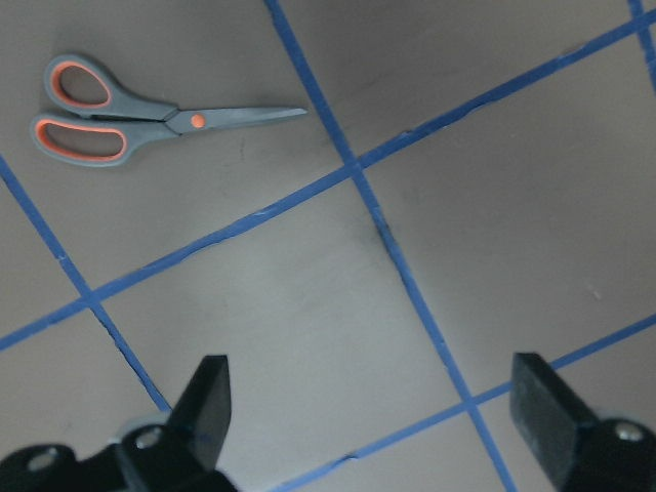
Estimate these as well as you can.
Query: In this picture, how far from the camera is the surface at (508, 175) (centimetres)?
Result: It's roughly 37.5 centimetres from the lens.
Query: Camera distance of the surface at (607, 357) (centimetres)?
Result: Its depth is about 41.9 centimetres.
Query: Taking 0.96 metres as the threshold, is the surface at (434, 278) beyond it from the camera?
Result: No.
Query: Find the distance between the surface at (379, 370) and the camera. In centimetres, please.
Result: Looks like 41.2 centimetres.
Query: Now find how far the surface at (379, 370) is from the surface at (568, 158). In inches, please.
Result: roughly 9.1 inches
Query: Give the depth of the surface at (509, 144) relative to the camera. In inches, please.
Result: Approximately 14.5 inches.
